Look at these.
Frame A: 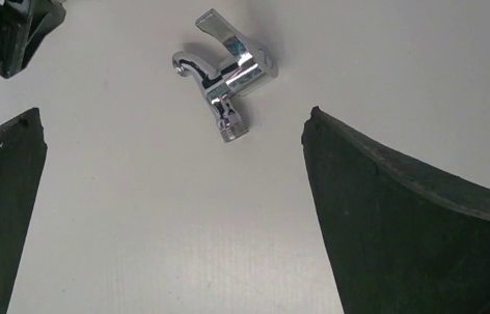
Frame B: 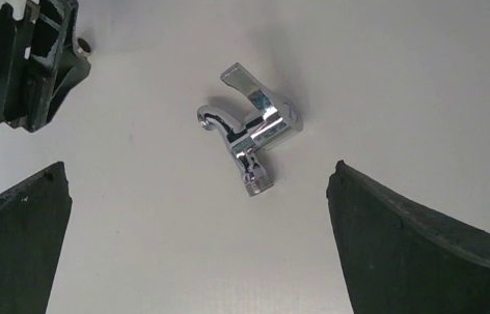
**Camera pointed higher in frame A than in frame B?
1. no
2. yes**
1. no

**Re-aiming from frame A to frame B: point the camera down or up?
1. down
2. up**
2. up

